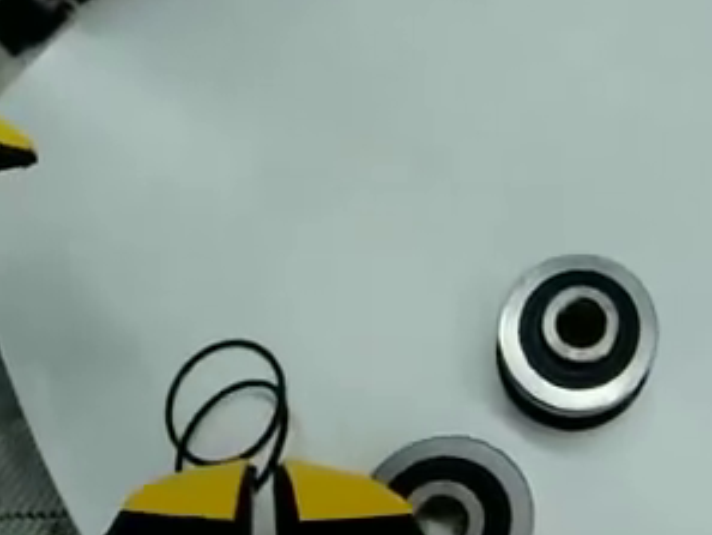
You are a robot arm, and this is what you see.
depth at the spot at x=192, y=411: 6 in
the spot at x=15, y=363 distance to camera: 8 in
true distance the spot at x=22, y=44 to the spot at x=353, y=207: 143 in
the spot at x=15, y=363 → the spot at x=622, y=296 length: 9 in
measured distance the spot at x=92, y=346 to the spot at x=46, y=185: 6 in
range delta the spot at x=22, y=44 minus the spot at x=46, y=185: 94 in
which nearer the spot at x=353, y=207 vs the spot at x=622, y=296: the spot at x=622, y=296
